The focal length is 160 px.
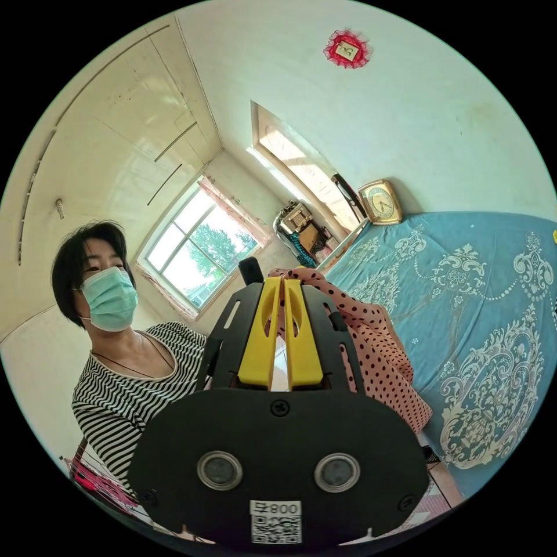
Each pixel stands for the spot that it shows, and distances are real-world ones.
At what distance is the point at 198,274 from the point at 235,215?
184.3cm

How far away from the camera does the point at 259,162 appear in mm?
2550

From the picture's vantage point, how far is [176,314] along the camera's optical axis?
398.2 cm

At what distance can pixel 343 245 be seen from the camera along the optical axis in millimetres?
1465

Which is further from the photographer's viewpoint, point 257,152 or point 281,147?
point 257,152

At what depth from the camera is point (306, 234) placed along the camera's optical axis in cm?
301.5

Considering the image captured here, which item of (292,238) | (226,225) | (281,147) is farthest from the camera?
(226,225)

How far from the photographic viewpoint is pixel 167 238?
371.4 centimetres

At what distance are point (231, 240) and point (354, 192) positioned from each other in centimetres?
309.8

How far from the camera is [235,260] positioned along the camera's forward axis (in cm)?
392.6

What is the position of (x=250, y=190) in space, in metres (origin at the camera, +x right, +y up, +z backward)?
(-0.694, 2.151, -3.358)

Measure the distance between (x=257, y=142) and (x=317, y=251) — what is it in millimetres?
2217

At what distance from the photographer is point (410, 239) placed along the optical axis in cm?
86.5

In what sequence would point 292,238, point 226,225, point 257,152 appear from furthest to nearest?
point 226,225
point 292,238
point 257,152

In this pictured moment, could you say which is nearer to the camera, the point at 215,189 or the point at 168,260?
the point at 215,189

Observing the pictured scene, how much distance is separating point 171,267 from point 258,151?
362.6 centimetres

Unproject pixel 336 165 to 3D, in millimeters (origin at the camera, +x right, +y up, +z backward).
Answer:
(544, 1153, -1288)

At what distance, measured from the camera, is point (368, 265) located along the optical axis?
3.582 feet

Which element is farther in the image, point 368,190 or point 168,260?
point 168,260

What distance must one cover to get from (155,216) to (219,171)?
77.95 inches

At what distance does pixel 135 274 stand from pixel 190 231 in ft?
7.097

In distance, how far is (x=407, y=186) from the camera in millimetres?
834

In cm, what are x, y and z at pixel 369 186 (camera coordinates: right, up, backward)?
(75.7, 82.5, -112.2)
